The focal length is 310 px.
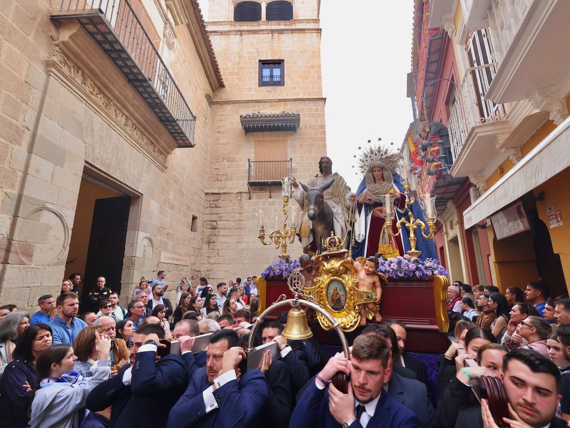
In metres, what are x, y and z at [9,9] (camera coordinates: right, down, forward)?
(-3.86, -2.86, 4.36)

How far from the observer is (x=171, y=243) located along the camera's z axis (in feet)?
31.7

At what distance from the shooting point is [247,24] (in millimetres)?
15565

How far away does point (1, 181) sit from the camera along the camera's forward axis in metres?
4.23

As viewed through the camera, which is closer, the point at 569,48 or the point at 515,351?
the point at 515,351

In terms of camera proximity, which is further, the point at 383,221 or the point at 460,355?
the point at 383,221

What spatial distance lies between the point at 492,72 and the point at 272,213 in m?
8.53

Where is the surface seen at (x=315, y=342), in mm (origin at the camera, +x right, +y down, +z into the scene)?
(270, 1139, 2723)

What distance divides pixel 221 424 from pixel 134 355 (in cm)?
102

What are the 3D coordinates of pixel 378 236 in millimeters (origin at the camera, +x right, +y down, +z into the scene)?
(1291, 311, 4214)

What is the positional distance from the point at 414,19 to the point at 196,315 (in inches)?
560

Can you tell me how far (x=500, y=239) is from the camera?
7.38 m

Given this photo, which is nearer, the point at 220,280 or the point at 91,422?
the point at 91,422

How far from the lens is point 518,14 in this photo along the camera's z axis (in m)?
4.39

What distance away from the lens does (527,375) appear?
136 cm

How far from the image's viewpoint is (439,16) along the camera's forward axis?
880 cm

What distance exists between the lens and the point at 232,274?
12310 millimetres

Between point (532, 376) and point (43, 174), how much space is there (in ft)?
20.2

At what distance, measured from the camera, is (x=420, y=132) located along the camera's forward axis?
9.83 m

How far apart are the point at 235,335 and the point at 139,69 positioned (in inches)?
240

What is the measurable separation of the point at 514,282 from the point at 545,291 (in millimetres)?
3272

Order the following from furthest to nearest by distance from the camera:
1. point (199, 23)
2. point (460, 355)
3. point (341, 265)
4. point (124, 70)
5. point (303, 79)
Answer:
point (303, 79) > point (199, 23) > point (124, 70) > point (341, 265) > point (460, 355)

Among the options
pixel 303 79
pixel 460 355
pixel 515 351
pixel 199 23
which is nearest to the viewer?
pixel 515 351
